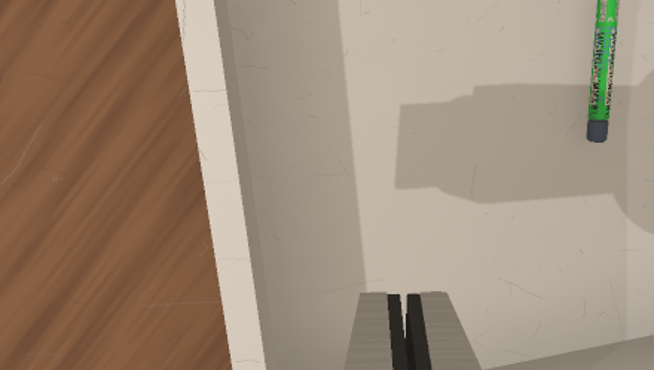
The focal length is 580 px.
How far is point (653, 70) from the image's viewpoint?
8.57 inches

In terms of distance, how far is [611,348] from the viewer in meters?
0.244

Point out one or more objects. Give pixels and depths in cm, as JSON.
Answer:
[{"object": "pen", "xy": [605, 28], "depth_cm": 20.4}]

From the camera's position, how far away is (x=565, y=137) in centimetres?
22.0

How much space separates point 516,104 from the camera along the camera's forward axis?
0.214m

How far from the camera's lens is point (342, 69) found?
203 millimetres

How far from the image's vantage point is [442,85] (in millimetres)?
209
